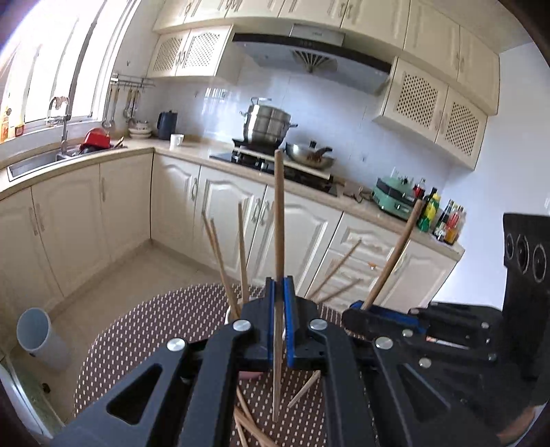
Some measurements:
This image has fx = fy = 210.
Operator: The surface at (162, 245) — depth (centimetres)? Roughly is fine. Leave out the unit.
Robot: 141
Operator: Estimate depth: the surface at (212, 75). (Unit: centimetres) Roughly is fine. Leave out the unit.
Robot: 112
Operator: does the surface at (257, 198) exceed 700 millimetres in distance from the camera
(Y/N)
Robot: Y
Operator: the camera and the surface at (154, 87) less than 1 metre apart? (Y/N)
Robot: N
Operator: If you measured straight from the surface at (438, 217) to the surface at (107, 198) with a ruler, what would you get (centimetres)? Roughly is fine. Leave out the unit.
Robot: 191
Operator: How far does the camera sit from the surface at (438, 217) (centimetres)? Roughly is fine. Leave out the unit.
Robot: 98
